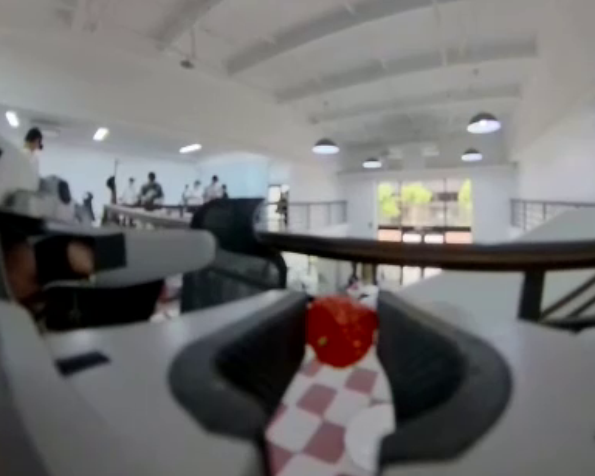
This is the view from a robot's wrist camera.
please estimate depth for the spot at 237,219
The depth is 73.5 centimetres.
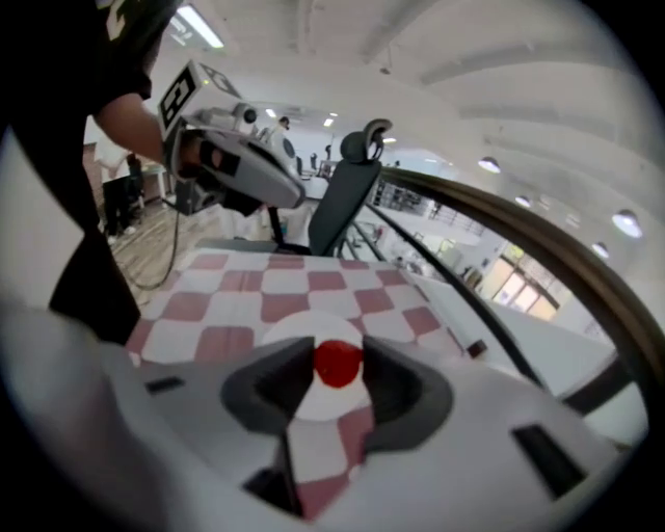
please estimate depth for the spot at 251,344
The depth is 19.8 centimetres.
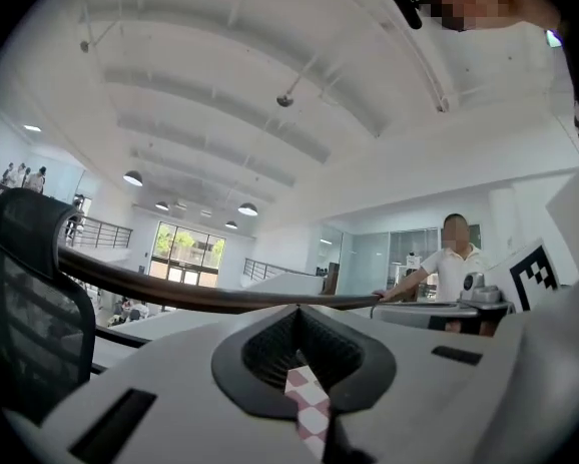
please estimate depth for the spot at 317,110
The depth is 234.0 centimetres.
